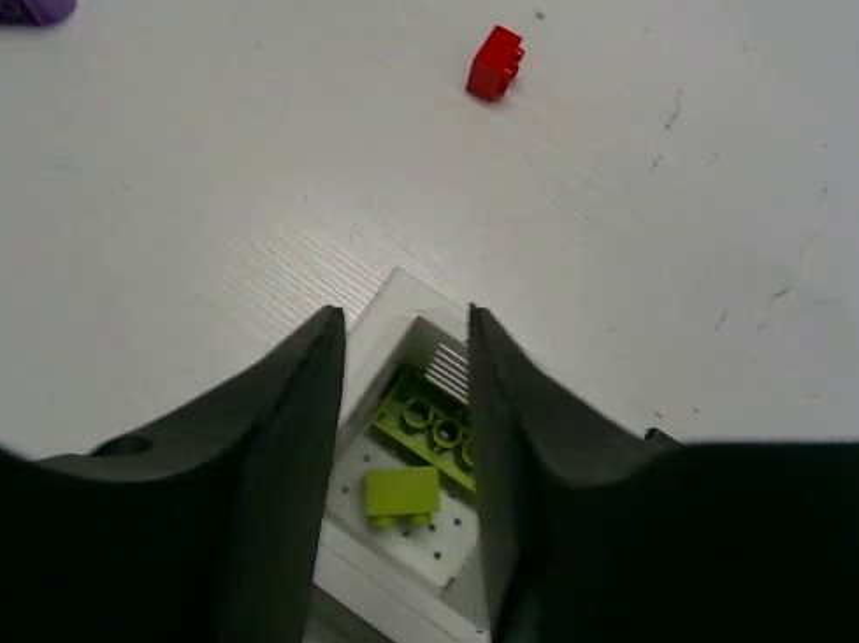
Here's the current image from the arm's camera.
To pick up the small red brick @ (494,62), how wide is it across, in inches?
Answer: 1.0 in
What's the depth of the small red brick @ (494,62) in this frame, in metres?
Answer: 0.409 m
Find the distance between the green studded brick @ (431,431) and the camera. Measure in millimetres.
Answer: 320 mm
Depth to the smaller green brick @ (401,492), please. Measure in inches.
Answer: 11.7 in
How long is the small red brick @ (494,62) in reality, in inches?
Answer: 1.7 in
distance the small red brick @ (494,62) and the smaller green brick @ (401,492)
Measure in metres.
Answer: 0.248 m
